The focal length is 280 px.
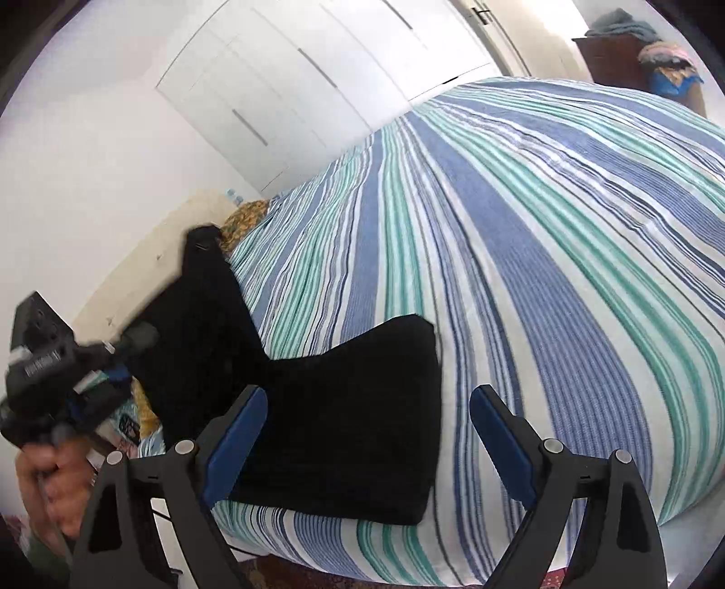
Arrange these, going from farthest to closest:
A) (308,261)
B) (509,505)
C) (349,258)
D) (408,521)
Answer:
(308,261) > (349,258) > (408,521) > (509,505)

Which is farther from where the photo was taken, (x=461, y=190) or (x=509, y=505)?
(x=461, y=190)

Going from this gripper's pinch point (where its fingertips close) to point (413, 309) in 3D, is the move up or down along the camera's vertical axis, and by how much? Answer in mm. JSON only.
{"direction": "up", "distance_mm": 38}

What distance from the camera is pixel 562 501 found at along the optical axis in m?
0.04

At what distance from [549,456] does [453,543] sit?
107 mm

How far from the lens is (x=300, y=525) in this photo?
17.8 centimetres

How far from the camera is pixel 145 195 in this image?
1252 millimetres

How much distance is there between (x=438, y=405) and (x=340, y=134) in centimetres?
233.4

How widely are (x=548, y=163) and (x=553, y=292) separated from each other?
0.777ft

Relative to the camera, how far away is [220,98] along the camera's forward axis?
1627 mm

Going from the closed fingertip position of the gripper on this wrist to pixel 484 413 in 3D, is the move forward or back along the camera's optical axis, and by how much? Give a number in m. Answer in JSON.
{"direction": "back", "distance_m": 0.036}

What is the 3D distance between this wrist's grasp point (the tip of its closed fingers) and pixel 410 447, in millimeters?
75

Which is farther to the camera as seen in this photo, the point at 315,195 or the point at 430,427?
the point at 315,195

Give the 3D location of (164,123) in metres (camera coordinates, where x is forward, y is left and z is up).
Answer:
(1.491, 1.742, 1.614)

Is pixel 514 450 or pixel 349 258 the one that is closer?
pixel 514 450

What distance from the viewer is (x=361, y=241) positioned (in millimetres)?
486

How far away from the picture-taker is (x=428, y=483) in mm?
144

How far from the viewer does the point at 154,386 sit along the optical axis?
17.6 cm

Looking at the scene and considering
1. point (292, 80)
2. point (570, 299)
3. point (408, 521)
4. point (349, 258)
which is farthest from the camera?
point (292, 80)

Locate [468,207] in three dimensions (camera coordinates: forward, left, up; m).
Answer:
(0.341, -0.136, 0.139)

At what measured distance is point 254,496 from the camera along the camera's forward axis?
0.22m

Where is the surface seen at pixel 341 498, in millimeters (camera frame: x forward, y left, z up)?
(170, 19, -137)

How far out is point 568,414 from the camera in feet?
0.39

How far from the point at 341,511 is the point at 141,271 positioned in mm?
1394

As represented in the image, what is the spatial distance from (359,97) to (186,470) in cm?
237.2

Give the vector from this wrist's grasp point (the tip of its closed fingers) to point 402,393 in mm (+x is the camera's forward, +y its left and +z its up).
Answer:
(79, -26, -27)

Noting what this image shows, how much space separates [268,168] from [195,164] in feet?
2.23
